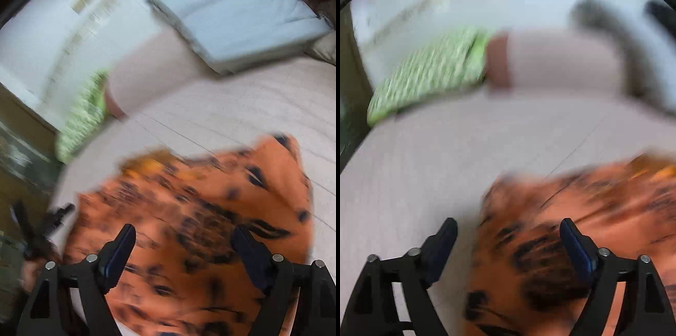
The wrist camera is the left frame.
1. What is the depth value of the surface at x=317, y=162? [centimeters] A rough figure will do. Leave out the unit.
12
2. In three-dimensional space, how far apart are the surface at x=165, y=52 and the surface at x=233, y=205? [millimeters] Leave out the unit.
492
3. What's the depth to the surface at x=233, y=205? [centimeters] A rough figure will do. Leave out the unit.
14
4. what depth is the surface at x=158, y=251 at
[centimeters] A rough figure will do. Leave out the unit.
16
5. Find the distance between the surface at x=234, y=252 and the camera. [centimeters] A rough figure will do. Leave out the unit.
11
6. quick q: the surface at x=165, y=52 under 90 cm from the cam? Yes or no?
Yes
